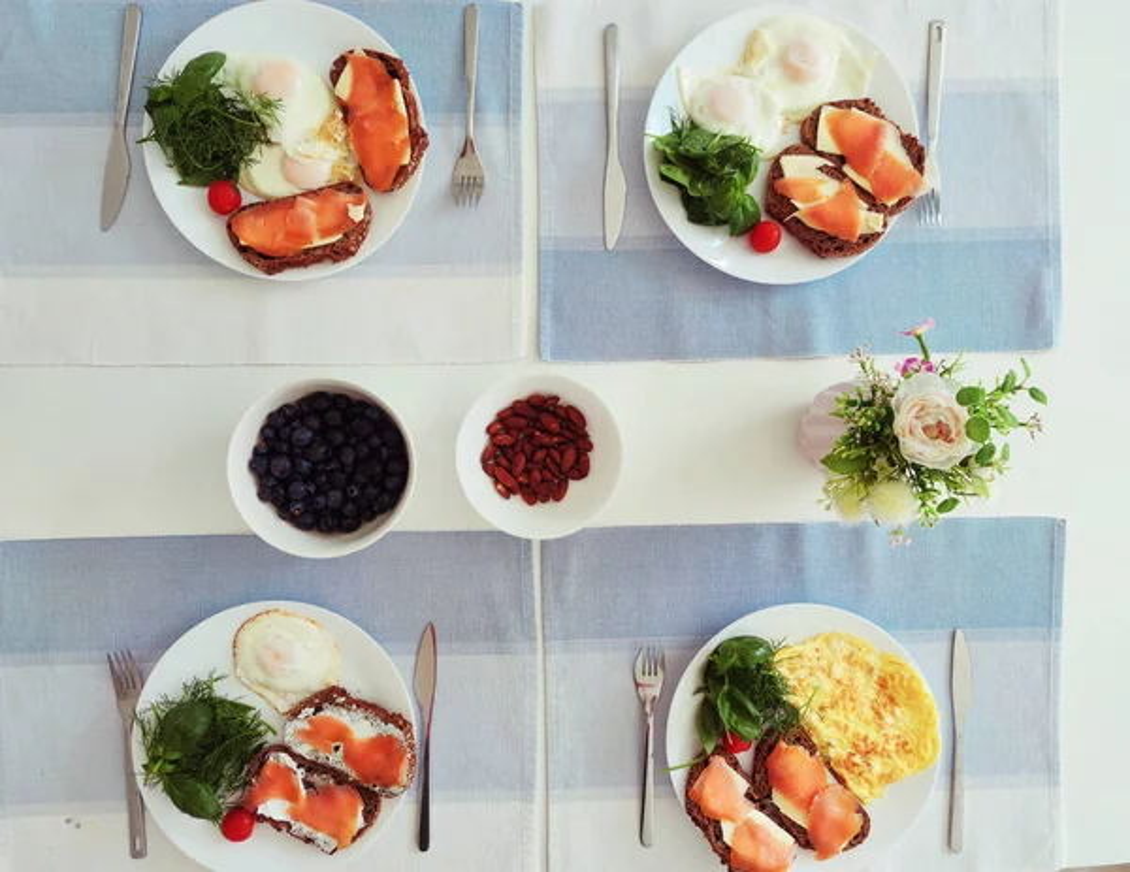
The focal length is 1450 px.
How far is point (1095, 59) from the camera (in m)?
1.45
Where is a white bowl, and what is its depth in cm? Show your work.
Location: (266, 511)
Endpoints: (253, 403), (355, 550)
Size in pixels = sqrt((355 - 253)**2 + (550 - 403)**2) = 179 px
True size ~ 16.1 cm
Depth = focal length * true size / size in pixels = 1450 * 16.1 / 179 = 130.4 cm
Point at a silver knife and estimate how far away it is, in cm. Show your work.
Location: (426, 716)
Endpoints: (426, 850), (428, 624)
Size in pixels = sqrt((428 - 426)**2 + (850 - 624)**2) = 226 px
True size ~ 21.8 cm
Depth = focal length * true size / size in pixels = 1450 * 21.8 / 226 = 139.9 cm
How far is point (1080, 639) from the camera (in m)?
1.44
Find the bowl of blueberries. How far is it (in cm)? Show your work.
Location: (321, 468)
Endpoints: (228, 468), (413, 469)
Size in pixels = sqrt((413 - 228)**2 + (469 - 468)**2) = 185 px
True size ~ 16.7 cm
Depth = focal length * true size / size in pixels = 1450 * 16.7 / 185 = 130.9 cm
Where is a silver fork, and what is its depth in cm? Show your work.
Location: (933, 125)
Endpoints: (931, 225), (936, 21)
Size in pixels = sqrt((936 - 931)**2 + (225 - 21)**2) = 204 px
True size ~ 20.0 cm
Depth = focal length * true size / size in pixels = 1450 * 20.0 / 204 = 142.2 cm
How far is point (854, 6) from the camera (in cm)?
143.1
